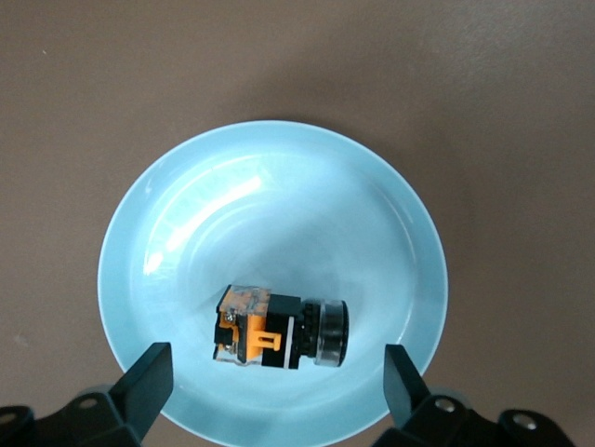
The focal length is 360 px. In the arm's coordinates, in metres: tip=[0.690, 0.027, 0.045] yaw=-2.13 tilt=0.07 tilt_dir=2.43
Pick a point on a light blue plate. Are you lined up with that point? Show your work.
Light blue plate: pixel (284, 207)
Going straight down, the gripper lands at: (279, 352)
Error right in the image ≈ 0.003 m
Error up in the image ≈ 0.067 m
Image right, in the arm's axes = (cos(yaw), sin(yaw)) = (cos(-2.13), sin(-2.13)) = (-0.531, -0.848)
Image up, in the arm's axes = (-sin(yaw), cos(yaw)) = (0.848, -0.531)
Move = error right × image right + error up × image up = 0.003 × (-0.531, -0.848) + 0.067 × (0.848, -0.531) = (0.055, -0.038) m
New position = tip + move = (0.690, 0.027) + (0.055, -0.038) = (0.745, -0.011) m
Length of the move = √(0.055² + (-0.038)²) = 0.067 m
Lined up (within 0.02 m)? 0.067 ≥ 0.02, so no
